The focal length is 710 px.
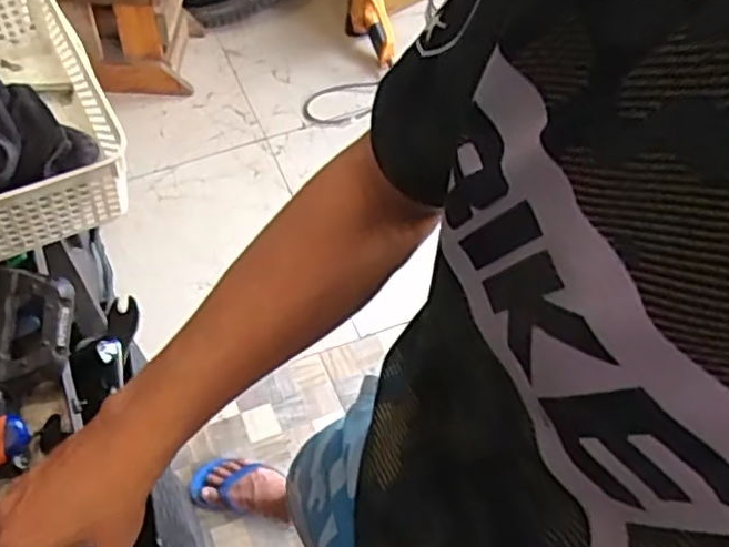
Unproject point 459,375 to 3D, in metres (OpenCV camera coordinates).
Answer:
(0.043, 0.050, 0.362)

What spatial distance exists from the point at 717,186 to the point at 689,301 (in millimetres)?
30

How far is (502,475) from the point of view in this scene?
0.326 metres

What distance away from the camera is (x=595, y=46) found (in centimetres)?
23.6

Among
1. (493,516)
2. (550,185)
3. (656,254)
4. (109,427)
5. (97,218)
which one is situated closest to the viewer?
(656,254)

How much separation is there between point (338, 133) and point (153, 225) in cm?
53.3

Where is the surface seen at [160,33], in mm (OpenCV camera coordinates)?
(-510, -595, 1710)

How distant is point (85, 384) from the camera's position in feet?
2.221

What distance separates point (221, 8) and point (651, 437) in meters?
1.881

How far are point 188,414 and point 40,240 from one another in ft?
0.669

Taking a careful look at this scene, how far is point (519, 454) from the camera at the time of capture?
1.005 feet

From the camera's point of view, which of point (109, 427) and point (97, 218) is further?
point (97, 218)

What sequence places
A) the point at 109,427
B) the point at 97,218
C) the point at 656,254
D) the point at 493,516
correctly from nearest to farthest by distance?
the point at 656,254 → the point at 493,516 → the point at 109,427 → the point at 97,218

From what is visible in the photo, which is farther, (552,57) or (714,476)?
(552,57)

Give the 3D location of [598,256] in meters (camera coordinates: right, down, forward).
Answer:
(0.067, -0.005, 0.229)

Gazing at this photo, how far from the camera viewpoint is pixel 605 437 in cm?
24.6

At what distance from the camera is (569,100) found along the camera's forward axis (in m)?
0.245

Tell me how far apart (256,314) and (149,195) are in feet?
4.399

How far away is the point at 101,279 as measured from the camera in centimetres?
128.6

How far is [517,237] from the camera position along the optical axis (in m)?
0.265

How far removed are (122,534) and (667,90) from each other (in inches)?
13.85

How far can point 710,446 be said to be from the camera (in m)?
0.216

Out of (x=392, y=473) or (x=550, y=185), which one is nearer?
(x=550, y=185)
